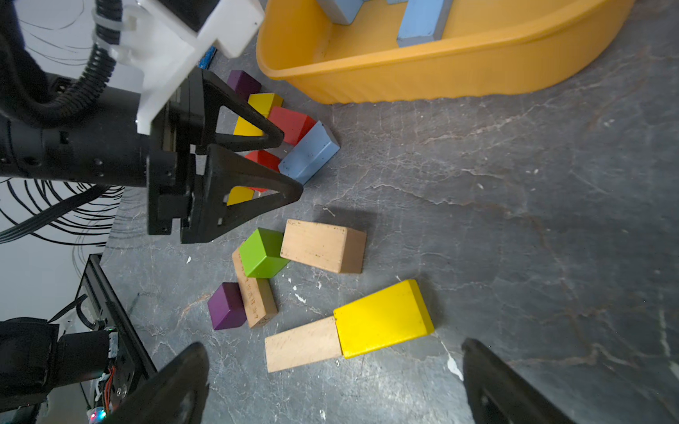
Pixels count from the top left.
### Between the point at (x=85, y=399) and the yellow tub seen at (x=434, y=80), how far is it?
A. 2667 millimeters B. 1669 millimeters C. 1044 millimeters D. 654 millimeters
D.

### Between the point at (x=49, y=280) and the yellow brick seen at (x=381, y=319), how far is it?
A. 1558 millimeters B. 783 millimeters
B.

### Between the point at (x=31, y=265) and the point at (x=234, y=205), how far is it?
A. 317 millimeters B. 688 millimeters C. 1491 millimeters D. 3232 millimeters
B.

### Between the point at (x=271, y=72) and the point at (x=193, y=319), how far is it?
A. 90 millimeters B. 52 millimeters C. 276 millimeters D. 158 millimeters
C.

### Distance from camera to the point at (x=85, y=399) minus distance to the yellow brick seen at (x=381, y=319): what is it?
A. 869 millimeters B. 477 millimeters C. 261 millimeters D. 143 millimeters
C.

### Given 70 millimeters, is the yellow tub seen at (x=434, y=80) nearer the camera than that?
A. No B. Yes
A.

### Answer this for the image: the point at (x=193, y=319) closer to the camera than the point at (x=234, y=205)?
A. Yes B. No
B.

